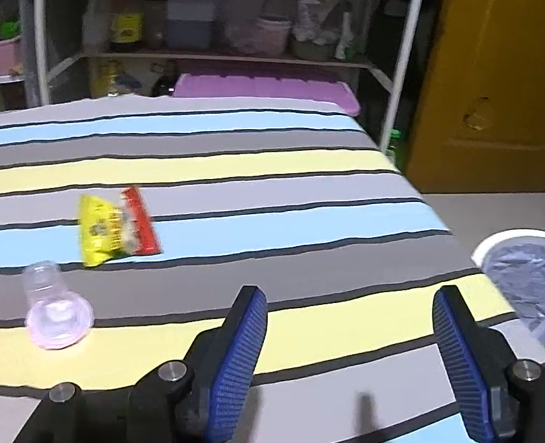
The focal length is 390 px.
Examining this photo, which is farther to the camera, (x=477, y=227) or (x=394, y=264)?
(x=477, y=227)

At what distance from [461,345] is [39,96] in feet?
3.793

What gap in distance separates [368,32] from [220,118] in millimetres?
1008

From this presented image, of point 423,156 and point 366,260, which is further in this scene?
point 423,156

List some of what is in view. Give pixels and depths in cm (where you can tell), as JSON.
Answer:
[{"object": "small clear plastic bottle", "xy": [54, 307]}, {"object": "table cloth", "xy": [230, 192], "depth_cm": 35.4}]

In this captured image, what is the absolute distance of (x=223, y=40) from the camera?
3.831 ft

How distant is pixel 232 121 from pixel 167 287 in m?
0.263

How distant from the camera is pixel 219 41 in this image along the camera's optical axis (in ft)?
3.841

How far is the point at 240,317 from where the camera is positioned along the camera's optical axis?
106 mm

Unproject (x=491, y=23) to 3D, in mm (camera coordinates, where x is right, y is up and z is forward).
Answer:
(640, 598, 939)

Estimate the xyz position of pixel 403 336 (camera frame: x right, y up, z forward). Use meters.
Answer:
(0.082, -0.076, 0.236)

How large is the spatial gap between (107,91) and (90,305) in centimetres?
121.8

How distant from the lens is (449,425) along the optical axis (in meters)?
0.182

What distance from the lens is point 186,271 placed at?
0.905 ft

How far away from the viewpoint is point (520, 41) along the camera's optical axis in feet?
3.199

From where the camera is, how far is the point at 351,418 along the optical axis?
0.630 feet

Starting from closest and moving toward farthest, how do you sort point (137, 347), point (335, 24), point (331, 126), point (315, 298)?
point (137, 347)
point (315, 298)
point (331, 126)
point (335, 24)

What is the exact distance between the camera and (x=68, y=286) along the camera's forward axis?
0.252 m
